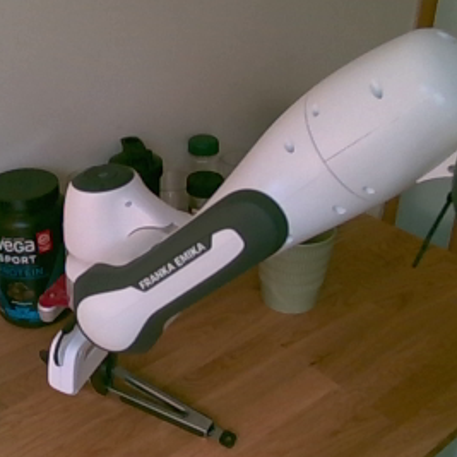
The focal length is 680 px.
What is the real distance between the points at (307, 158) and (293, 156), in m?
0.01
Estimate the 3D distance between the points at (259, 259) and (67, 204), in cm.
25.7
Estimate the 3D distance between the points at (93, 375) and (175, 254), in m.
0.38
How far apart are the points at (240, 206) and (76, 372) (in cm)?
34.4
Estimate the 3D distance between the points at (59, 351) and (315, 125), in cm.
40.0
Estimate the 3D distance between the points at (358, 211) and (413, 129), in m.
0.10
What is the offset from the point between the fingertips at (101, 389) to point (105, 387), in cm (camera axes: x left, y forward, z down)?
-0.6, -2.5, -0.8
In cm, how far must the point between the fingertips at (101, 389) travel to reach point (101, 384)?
3.0
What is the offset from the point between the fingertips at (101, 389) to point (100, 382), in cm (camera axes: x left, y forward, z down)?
0.1, -2.7, -1.5
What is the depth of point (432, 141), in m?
0.48
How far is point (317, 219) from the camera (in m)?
0.55
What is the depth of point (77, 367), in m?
0.79
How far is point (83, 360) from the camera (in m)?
0.80
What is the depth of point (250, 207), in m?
0.54
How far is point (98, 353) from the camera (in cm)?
83.8
